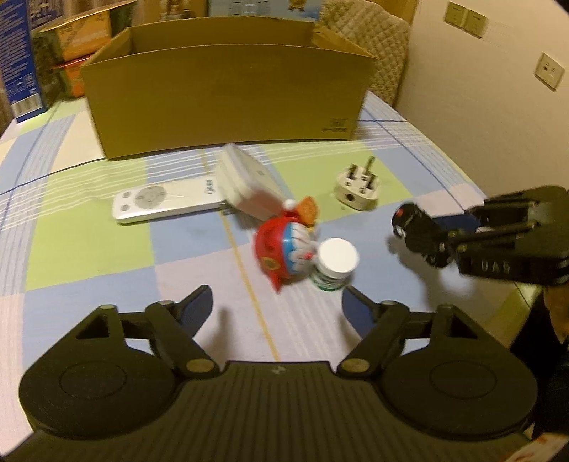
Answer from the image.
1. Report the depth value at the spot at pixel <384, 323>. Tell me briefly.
It's 8.1 centimetres away.
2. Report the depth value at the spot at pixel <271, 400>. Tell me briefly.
It's 4.9 centimetres away.
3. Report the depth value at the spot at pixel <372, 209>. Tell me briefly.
It's 27.3 centimetres away.
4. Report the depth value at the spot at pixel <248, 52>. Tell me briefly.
It's 22.3 centimetres away.
